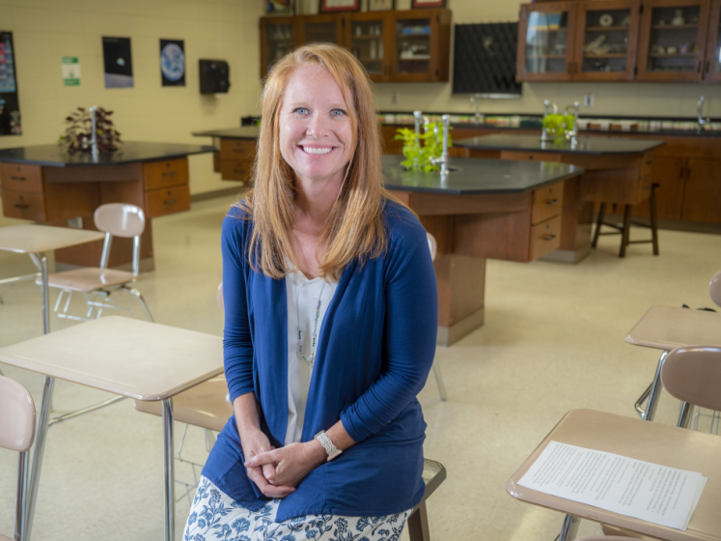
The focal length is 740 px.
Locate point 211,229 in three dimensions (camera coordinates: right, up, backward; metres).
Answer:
(-1.50, 0.41, -7.37)

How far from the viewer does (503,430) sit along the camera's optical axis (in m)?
3.16

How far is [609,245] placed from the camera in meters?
6.76

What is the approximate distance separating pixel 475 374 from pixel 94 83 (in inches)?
217

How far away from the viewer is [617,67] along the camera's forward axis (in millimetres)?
7523

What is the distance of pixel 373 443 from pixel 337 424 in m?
0.09

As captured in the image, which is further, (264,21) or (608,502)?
(264,21)

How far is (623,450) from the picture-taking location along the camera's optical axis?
1.55 meters

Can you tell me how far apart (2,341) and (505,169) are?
120 inches

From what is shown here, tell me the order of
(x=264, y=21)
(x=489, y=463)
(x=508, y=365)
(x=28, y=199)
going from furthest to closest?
(x=264, y=21), (x=28, y=199), (x=508, y=365), (x=489, y=463)

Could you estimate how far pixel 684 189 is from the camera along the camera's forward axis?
7.17 metres

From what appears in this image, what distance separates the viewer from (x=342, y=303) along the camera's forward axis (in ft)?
4.92

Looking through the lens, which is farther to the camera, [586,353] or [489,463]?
[586,353]

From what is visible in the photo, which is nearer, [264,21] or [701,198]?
[701,198]

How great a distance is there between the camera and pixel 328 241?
156 centimetres

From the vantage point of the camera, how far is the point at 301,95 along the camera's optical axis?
151 centimetres

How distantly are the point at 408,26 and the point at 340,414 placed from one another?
7.65m

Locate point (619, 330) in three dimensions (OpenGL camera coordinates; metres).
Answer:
(1.52, -0.36, -4.45)

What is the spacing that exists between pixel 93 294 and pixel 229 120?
4620 millimetres

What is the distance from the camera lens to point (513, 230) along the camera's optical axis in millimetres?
4004

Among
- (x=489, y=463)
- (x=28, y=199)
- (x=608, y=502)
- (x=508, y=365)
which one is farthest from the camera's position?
(x=28, y=199)

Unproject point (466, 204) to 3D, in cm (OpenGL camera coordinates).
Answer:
(55, 34, -390)

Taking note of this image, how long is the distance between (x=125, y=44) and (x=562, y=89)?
4.70 meters
